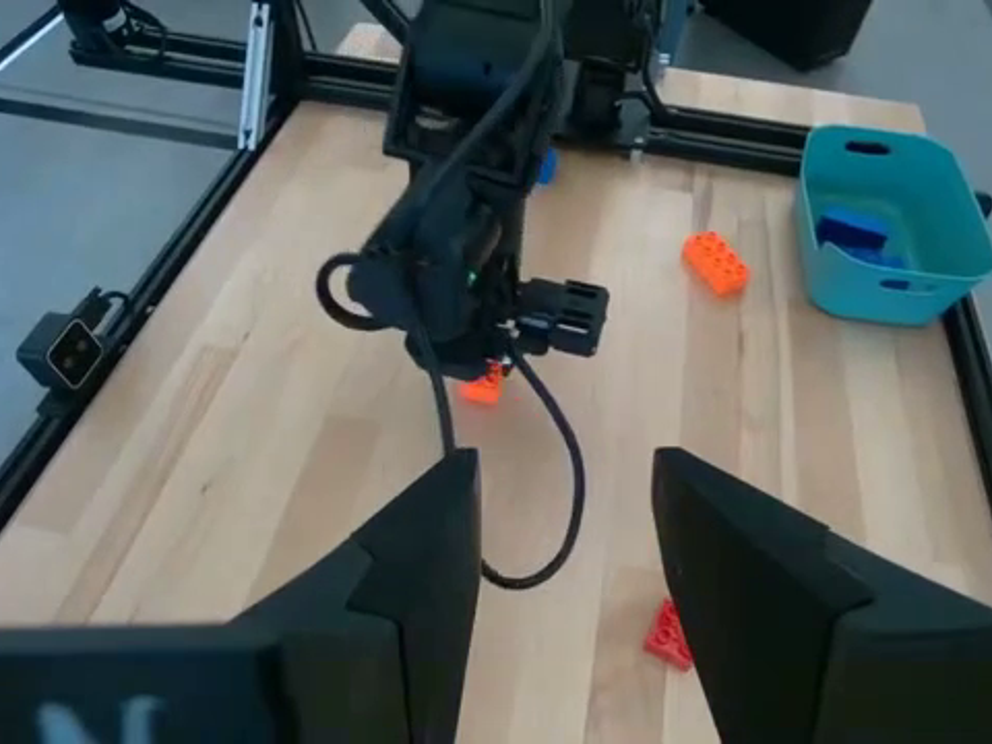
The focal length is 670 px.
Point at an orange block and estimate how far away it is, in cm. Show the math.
Location: (709, 255)
Edges: (692, 235), (740, 290)
Size in pixels = sqrt((740 - 692)**2 + (290 - 235)**2) = 73 px
Actual size ~ 7.3 cm
Distance from the camera = focal length * actual size / size in pixels = 670 * 7.3 / 73 = 67.0 cm
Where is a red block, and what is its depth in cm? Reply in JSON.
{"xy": [664, 643], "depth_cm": 43.7}
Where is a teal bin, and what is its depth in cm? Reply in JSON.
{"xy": [883, 174], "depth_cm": 70.1}
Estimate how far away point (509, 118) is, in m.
0.337
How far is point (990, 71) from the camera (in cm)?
253.1
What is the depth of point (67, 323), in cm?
52.1
